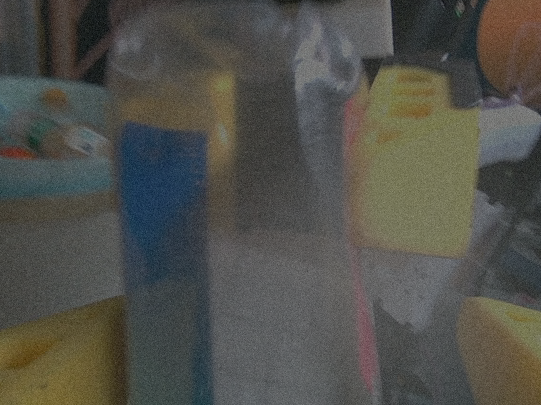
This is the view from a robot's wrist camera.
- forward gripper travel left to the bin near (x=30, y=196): 23 cm
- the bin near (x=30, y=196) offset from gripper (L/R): 25 cm to the left
